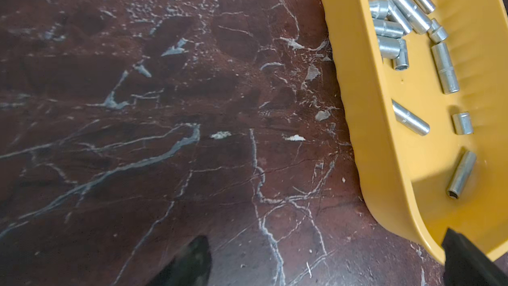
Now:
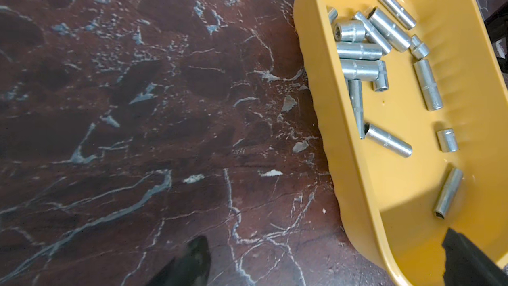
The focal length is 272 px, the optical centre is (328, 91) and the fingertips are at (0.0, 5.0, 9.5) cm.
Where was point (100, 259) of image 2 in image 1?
[130, 203]
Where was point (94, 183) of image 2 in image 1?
[125, 129]
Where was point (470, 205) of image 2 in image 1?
[482, 187]
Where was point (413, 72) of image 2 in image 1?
[431, 55]
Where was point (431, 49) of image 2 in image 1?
[449, 34]
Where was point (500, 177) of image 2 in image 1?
out of view
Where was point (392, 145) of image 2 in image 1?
[411, 122]
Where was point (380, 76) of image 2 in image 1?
[401, 54]
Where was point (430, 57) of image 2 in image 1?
[448, 42]
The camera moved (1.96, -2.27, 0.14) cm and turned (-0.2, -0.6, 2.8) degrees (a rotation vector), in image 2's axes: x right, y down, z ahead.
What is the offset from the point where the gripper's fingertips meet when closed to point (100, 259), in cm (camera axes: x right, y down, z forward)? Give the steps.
In image 1: (130, 203)
Lens distortion: small, but non-square pixels can throw off triangulation
Depth ~ 14.0 cm
Right of the camera ~ -11.8 cm
Down from the camera ~ 8.1 cm
From the fingertips = (right, down, depth) - fingertips = (-11.8, 8.1, 14.0) - (0.0, 5.0, 9.5) = (-11.8, 3.1, 4.5) cm
Would the fingertips close on that exact spot? no
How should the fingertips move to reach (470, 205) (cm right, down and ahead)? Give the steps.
In image 1: (482, 187)
Lens distortion: small
Without the rotation = (482, 187) rotated by (0.2, 0.6, -2.8) degrees = (490, 179)
Disparity in y = 179 - 205 = -26 px
Pixels from centre = 179 - 91 = 88 px
Depth = (focal length * move down - pixels from centre * move ahead) / disparity = (272 * (-2.27) - 88 * 0.14) / (-26) = (-617.44 - 12.32) / (-26) = -629.76 / (-26) = 24.2 cm
Right of the camera ~ 12.6 cm
Down from the camera ~ 9.5 cm
From the fingertips = (right, down, depth) - fingertips = (12.6, 9.5, 24.2) - (0.0, 5.0, 9.5) = (12.6, 4.5, 14.7) cm
Would the fingertips close on that exact spot? no
